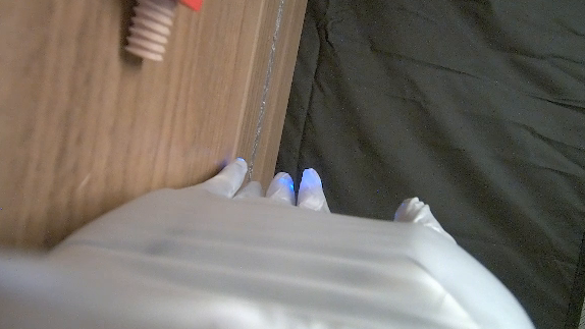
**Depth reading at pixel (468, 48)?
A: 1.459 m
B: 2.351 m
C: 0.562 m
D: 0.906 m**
C

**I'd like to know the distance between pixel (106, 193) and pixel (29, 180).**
0.025 m

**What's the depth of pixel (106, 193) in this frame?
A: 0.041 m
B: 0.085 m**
B

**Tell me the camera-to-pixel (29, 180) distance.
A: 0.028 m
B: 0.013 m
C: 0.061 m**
C

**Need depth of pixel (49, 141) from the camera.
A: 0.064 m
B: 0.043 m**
A

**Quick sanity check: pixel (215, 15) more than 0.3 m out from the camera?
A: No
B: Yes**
A

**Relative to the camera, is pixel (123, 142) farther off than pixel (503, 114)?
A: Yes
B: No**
B

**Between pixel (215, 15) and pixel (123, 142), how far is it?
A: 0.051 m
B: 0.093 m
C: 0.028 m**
B

